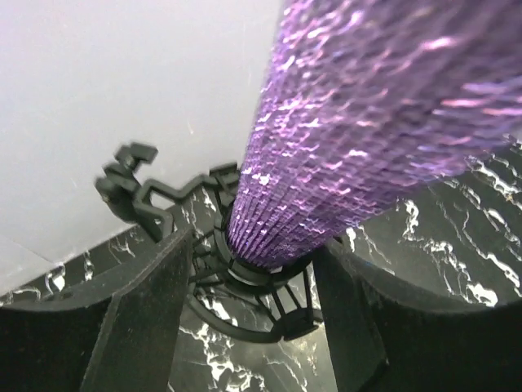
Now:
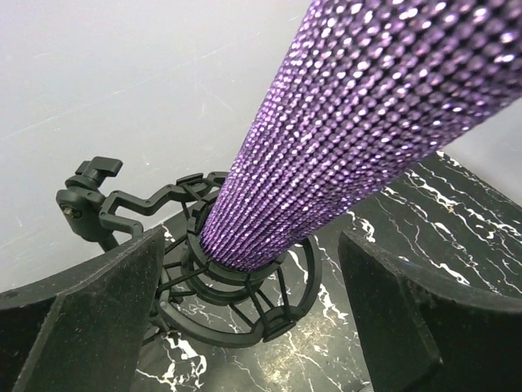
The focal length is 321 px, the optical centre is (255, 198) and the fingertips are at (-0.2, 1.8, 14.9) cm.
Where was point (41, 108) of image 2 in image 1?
[88, 75]
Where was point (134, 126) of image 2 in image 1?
[179, 94]
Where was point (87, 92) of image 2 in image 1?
[133, 58]
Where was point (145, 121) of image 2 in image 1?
[191, 89]
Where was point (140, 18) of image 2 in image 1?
out of view
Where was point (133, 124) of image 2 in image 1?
[178, 92]
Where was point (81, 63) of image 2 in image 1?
[128, 28]
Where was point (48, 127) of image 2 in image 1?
[95, 94]
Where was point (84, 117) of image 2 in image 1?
[130, 83]
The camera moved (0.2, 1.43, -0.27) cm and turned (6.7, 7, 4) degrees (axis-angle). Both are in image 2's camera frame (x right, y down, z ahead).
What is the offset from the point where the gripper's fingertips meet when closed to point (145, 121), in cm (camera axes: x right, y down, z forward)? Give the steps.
In image 1: (191, 89)
Lens distortion: small
With the camera's turn undone = (191, 89) rotated by (-6.7, -7, -4) degrees = (145, 133)
Shift in y = 133 − 121 = 12 px
Pixels from centre = 133 − 198 = -65 px
Depth = (focal length × move down − pixels from centre × move ahead) / shift = (321 × 1.43 − (-65) × (-0.27)) / 12 = (459.03 − 17.55) / 12 = 441.48 / 12 = 36.8 cm
Right of the camera = (x − centre x) × depth / focal length = (145 − 255) × 36.8 / 321 = -12.6 cm
Down from the camera = (y − centre y) × depth / focal length = (121 − 198) × 36.8 / 321 = -8.8 cm
From the fingertips = (right, down, depth) − fingertips = (-12.6, -8.8, 36.8) − (-0.2, 1.8, 14.9) = (-12.4, -10.6, 21.9) cm
Between the fingers? no
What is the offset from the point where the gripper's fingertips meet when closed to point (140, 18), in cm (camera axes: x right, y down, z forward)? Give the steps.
In image 1: out of view, so can't triangulate
Depth by eye ≈ 28.4 cm
Right of the camera ≈ -10.3 cm
Down from the camera ≈ -16.2 cm
From the fingertips = (right, down, depth) − fingertips = (-10.3, -16.2, 28.4) − (-0.2, 1.8, 14.9) = (-10.1, -18.0, 13.5) cm
Between the fingers? no
